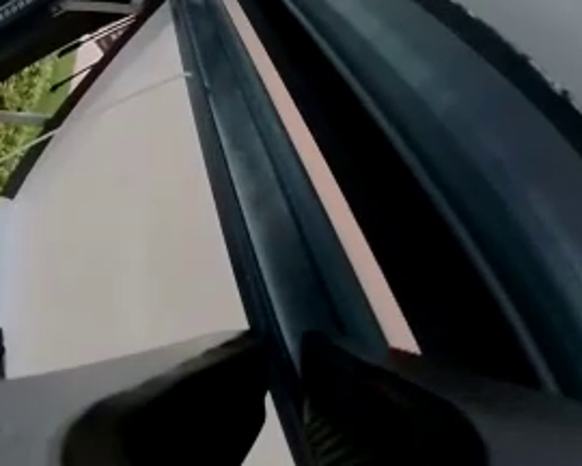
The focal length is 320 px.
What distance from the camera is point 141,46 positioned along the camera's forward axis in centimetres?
48.0

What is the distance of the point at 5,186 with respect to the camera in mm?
656

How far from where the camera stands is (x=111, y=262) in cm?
38.8

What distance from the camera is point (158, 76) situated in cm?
43.9

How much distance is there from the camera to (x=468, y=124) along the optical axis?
0.346ft

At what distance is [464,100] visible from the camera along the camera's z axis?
0.354ft

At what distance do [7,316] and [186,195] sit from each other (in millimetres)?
552

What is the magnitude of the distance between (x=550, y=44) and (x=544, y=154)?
10.9 cm

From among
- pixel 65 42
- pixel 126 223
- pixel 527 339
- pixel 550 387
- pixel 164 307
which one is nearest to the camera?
pixel 550 387

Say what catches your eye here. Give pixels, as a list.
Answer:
- bar (233, 139)

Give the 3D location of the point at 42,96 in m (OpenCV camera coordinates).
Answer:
(-5.377, -2.724, 5.525)

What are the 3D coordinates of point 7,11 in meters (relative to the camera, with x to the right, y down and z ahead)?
(-0.474, -0.341, 0.352)

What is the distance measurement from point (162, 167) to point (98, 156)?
189 mm

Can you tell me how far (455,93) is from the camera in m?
0.110

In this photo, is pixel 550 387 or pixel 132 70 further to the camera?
pixel 132 70

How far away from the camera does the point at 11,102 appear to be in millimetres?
4758

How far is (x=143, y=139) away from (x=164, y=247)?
6.91 inches

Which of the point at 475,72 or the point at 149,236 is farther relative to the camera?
the point at 149,236
